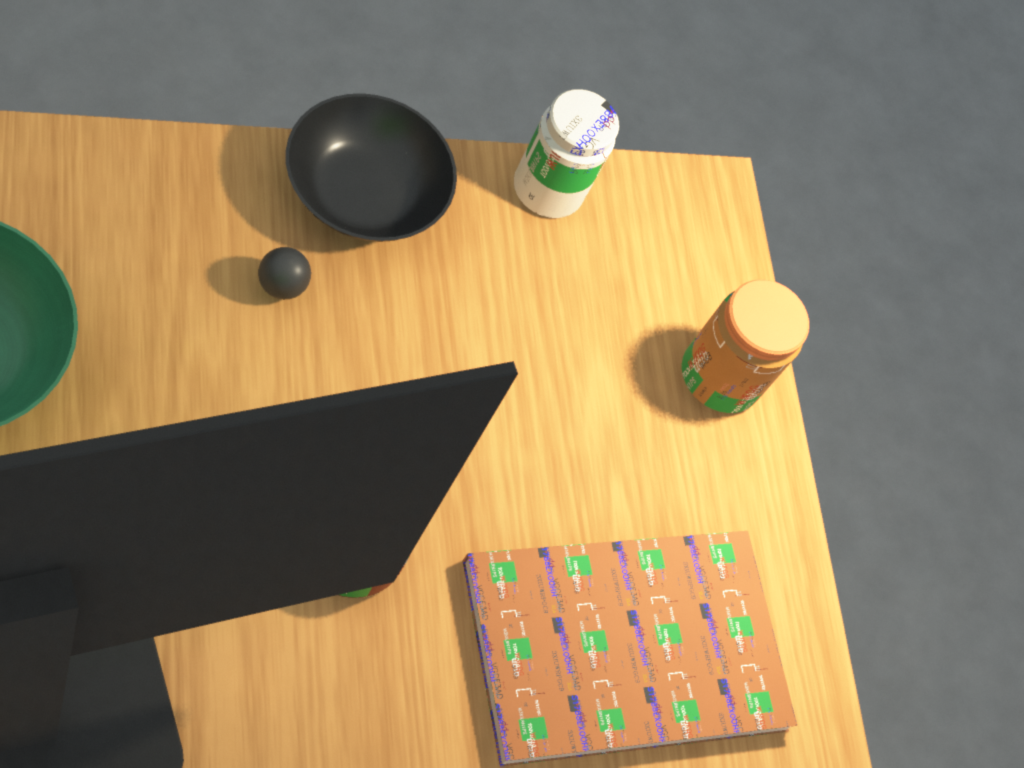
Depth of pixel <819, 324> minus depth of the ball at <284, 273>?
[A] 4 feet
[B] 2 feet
[A] 4 feet
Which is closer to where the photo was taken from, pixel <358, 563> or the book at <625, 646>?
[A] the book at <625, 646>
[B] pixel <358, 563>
[B] pixel <358, 563>
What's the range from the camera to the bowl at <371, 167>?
5 feet
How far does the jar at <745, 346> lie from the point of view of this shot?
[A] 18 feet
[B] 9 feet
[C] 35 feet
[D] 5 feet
[D] 5 feet
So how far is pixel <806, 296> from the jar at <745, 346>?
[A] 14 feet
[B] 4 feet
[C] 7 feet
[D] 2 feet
[B] 4 feet
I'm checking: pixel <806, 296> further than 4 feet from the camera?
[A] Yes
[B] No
[A] Yes
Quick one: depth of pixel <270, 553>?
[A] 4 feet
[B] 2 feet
[A] 4 feet
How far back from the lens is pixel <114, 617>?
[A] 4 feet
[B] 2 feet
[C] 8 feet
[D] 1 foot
[A] 4 feet
